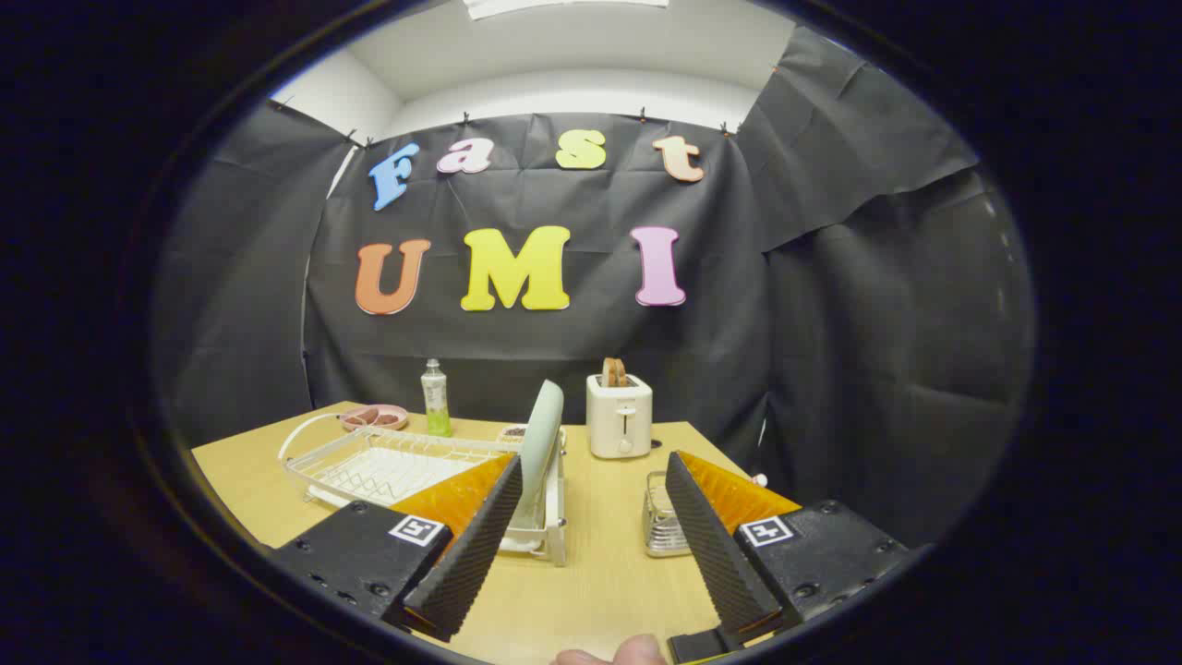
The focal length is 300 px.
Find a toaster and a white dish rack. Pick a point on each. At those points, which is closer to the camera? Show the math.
Toaster: pixel (619, 416), depth ≈ 54.5 cm
White dish rack: pixel (397, 466), depth ≈ 37.9 cm
Compare the depths: 37.9 < 54.5
Answer: white dish rack
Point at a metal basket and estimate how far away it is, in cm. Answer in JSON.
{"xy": [660, 525], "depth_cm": 24.6}
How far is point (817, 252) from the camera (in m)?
0.67
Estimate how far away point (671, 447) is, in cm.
60.5
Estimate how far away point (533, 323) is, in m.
0.91
